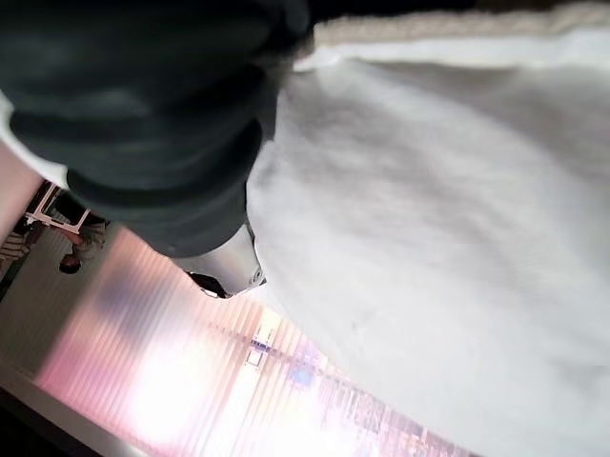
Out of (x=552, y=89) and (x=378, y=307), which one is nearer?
(x=552, y=89)

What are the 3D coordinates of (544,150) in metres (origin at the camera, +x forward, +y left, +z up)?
(0.064, -0.054, 0.020)

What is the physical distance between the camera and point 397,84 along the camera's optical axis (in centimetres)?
7.2

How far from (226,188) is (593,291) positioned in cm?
9.2

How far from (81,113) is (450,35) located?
3.09 inches

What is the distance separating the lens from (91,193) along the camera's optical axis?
7.8cm

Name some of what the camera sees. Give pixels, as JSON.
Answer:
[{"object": "duvet", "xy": [448, 248]}]

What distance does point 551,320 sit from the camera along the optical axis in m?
0.087

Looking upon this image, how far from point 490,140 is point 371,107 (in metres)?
0.028

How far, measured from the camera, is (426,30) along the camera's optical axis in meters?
0.066

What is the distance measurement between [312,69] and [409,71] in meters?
0.024

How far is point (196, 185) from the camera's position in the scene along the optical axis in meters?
0.079

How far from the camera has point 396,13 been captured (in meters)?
0.067

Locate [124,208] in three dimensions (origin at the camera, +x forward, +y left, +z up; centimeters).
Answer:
(7.9, 4.4, 0.9)

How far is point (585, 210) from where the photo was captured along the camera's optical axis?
62 mm

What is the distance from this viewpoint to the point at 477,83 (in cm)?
6.9

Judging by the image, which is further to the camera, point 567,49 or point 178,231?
point 178,231
